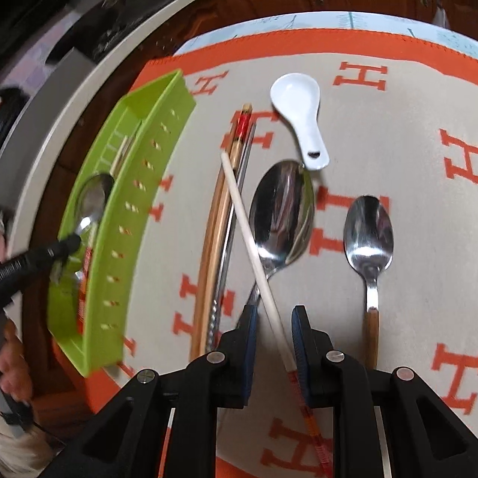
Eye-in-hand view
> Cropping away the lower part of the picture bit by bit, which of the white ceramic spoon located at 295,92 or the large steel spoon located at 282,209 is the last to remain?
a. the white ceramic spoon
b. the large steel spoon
a.
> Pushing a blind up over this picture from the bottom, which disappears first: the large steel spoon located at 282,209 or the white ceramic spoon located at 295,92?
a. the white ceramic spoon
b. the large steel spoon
b.
